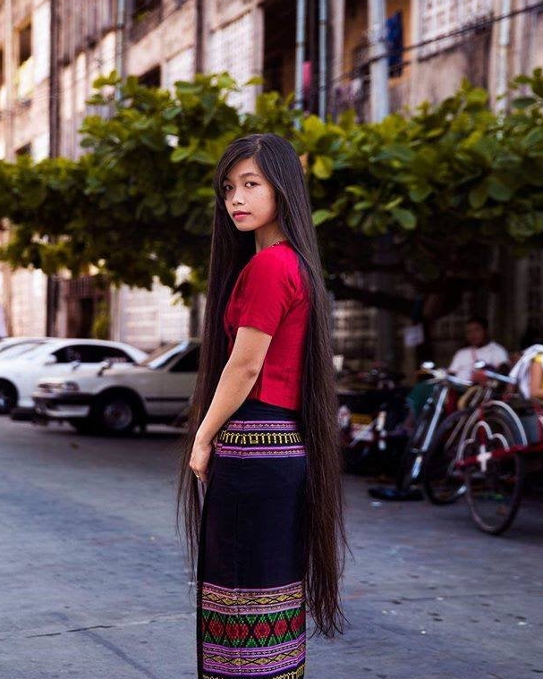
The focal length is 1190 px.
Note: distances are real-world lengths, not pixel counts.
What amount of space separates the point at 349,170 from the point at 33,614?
19.9ft

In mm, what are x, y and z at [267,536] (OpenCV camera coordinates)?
(-10, 553, 3335)

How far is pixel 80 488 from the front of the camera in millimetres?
10511

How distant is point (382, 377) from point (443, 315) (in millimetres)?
1364

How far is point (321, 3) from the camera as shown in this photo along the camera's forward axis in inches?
776

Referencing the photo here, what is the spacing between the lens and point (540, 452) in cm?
854

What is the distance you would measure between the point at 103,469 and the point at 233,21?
528 inches

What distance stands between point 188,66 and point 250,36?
3.24 metres

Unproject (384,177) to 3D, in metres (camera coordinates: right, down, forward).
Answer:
(0.98, -1.41, 10.34)

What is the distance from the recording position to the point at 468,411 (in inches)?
379

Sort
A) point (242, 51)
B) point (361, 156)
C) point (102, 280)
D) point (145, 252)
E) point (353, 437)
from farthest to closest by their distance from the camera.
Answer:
point (242, 51) > point (102, 280) > point (145, 252) > point (353, 437) > point (361, 156)

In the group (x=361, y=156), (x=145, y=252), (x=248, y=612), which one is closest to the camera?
(x=248, y=612)

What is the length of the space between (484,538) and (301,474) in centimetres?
544

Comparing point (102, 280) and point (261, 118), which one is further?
point (102, 280)

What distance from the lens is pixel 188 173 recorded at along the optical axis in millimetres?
11263

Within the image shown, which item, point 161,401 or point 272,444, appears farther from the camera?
point 161,401

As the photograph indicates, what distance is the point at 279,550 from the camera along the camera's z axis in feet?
11.0

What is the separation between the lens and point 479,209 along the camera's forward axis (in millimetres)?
10137

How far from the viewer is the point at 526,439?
27.7 feet

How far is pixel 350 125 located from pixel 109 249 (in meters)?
4.33

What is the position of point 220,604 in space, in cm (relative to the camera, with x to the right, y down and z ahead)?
(-14, 74, 333)

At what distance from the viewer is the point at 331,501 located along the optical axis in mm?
3496
